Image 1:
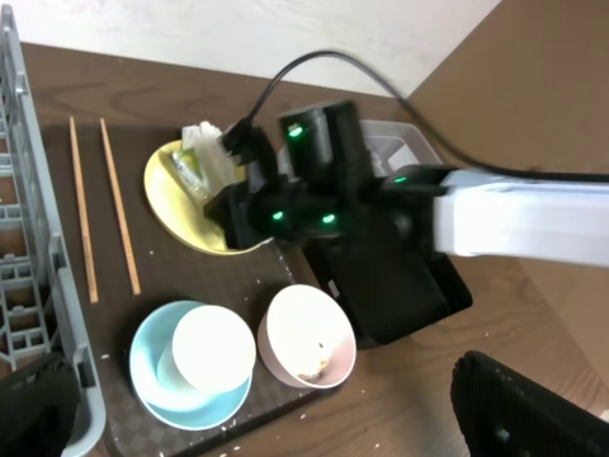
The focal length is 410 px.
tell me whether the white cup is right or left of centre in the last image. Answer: Left
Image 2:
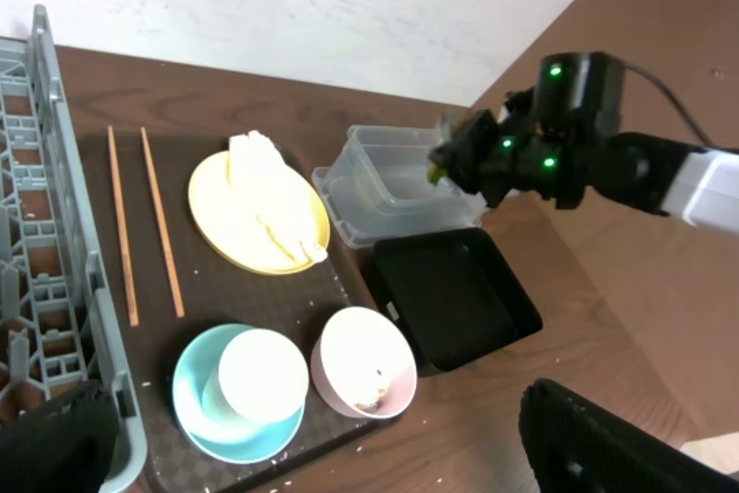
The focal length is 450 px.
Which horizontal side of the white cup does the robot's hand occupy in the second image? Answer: Right
